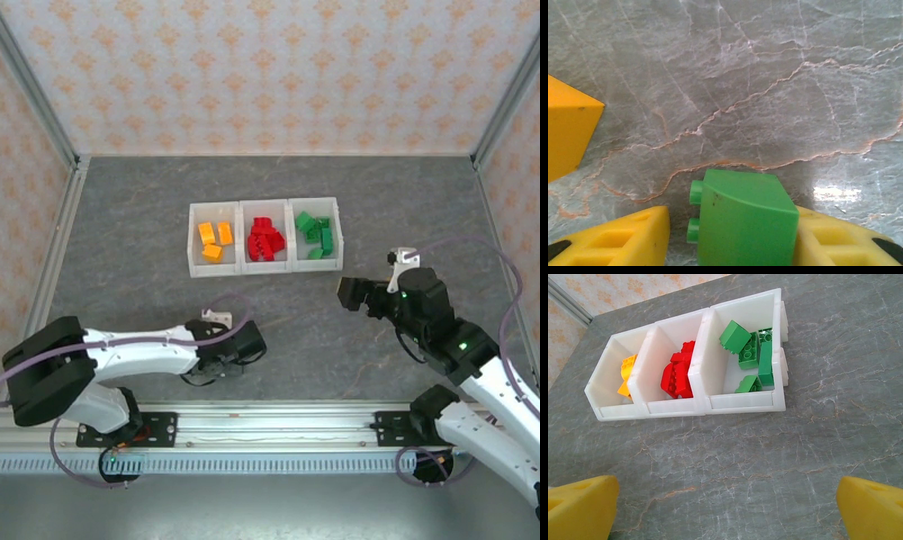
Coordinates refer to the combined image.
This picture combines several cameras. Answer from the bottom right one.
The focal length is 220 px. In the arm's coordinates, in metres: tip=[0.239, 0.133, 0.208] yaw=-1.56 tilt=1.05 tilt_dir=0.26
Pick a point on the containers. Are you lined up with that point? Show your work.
Containers: pixel (742, 403)
Where the gripper would land, going straight down: (797, 517)
Error right in the picture ≈ -0.045 m
Error up in the picture ≈ 0.139 m
Picture right, in the arm's axes = (cos(yaw), sin(yaw)) = (cos(-1.56), sin(-1.56)) = (0.011, -1.000)
Picture up, in the arm's axes = (-sin(yaw), cos(yaw)) = (1.000, 0.011)
Move = error right × picture right + error up × picture up = -0.045 × (0.011, -1.000) + 0.139 × (1.000, 0.011) = (0.139, 0.047) m
Goal = tip + move = (0.239, 0.133) + (0.139, 0.047) = (0.378, 0.180) m
Length of the move = √(0.139² + 0.047²) = 0.147 m
Lined up (within 0.02 m)? 0.147 ≥ 0.02, so no
